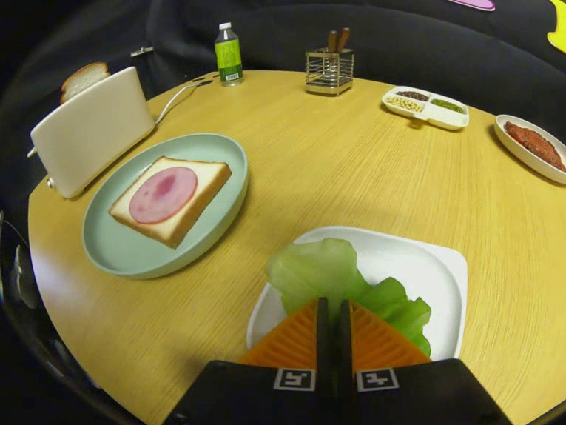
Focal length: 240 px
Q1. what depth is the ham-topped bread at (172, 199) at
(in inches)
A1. Approximately 8.6 in.

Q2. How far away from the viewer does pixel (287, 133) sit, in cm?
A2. Approximately 33.7 cm.

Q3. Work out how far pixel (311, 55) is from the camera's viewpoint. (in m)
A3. I'd say 0.359 m.

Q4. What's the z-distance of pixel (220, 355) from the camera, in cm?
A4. Roughly 14.2 cm.

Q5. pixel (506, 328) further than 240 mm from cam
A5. No

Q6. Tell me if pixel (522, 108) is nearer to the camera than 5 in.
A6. No

